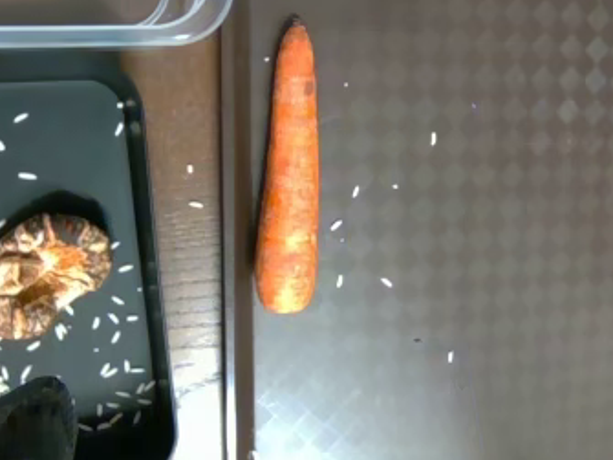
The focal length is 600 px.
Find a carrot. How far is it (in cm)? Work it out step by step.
Position in the image: (288, 226)
Edges: (282, 313), (303, 24)
Apparent size = sqrt((303 - 282)**2 + (313 - 24)**2) = 290 px
Actual size ~ 13.7 cm
Distance = focal length * actual size / apparent size = 600 * 13.7 / 290 = 28.3 cm
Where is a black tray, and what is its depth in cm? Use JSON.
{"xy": [72, 88], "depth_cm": 26.2}
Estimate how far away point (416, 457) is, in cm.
33.8
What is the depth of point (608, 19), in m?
0.34
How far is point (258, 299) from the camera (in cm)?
29.9
